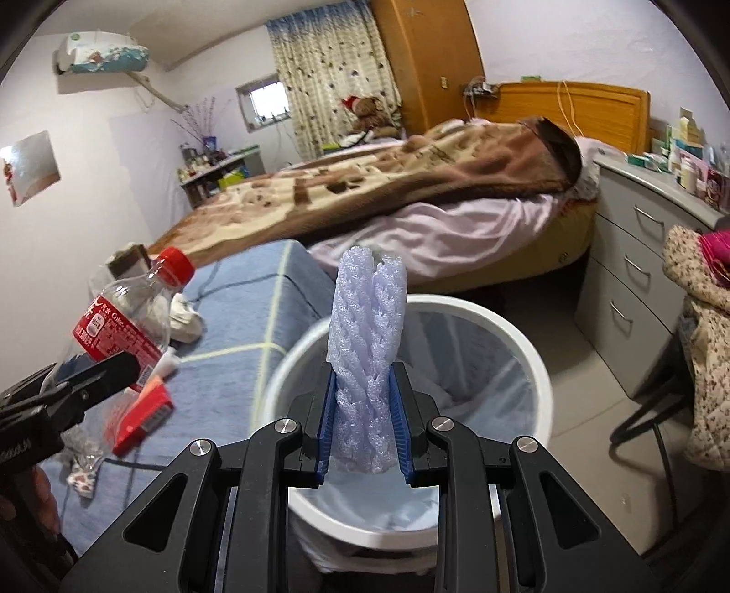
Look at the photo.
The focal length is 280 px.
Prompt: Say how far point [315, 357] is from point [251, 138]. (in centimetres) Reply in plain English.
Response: The distance separating point [315, 357] and point [251, 138] is roughly 281.3 centimetres.

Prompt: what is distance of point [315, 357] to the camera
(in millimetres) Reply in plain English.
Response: Looking through the camera, point [315, 357] is about 279 millimetres away.

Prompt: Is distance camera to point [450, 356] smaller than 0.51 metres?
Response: Yes.

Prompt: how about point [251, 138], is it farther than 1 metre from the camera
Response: Yes.

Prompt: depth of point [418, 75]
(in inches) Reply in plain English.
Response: The estimated depth of point [418, 75] from the camera is 56.4 inches.

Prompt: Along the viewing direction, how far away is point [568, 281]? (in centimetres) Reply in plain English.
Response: Point [568, 281] is at a depth of 85.3 centimetres.

